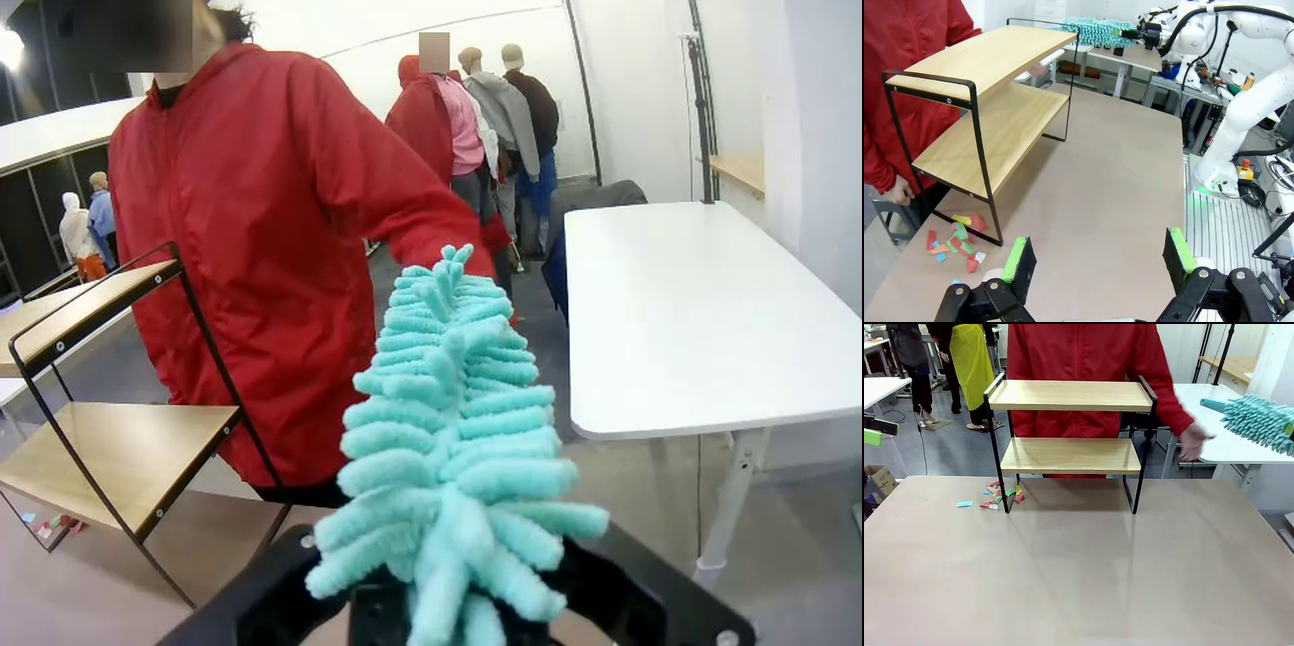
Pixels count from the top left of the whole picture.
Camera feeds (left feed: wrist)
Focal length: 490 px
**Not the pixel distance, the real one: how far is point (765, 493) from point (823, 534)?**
~0.3 meters

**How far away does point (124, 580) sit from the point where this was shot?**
It's about 0.5 meters away.

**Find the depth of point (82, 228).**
3.8 meters.

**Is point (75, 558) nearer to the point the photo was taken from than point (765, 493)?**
yes

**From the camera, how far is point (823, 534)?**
Looks like 1.1 meters.

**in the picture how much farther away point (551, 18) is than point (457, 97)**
About 2.4 meters.

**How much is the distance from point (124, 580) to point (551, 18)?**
5.9 meters or so.

